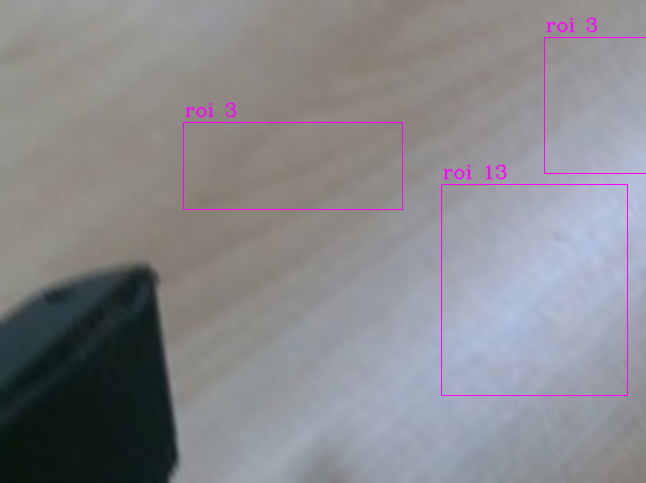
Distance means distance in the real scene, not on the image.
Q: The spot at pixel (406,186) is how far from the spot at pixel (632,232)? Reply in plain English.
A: They're about 4.2 cm apart.
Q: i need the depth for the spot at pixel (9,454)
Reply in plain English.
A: Roughly 7.3 cm.
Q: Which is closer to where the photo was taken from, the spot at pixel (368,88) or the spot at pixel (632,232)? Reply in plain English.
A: The spot at pixel (632,232), it seems.
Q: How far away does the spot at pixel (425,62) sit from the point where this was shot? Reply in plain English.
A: Estimated at 16.3 cm.
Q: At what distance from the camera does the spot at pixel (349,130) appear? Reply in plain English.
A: The spot at pixel (349,130) sits about 16.0 cm away.
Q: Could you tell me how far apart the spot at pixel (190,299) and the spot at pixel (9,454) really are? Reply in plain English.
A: About 7.9 cm.
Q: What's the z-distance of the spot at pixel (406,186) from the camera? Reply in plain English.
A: I'd say 15.2 cm.
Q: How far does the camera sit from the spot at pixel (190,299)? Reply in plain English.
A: Looks like 15.2 cm.
